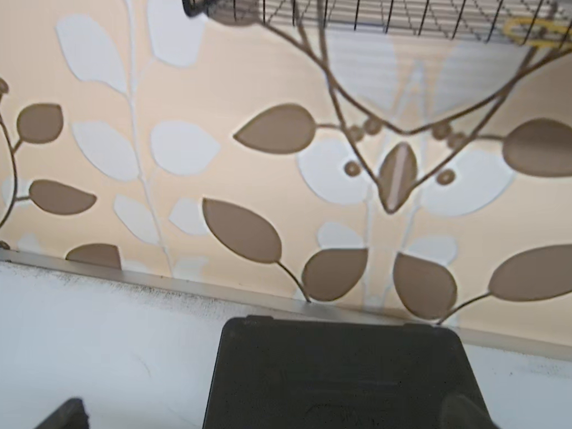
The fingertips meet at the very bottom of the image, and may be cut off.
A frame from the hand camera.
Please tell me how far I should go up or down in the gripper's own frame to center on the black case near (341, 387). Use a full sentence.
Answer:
The up/down move of the end effector in its own frame that lines it up with the black case near (341, 387) is 0.179 meters down.
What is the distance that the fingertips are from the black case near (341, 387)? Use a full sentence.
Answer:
Measured at the fingertips, my distance to the black case near (341, 387) is 0.249 meters.
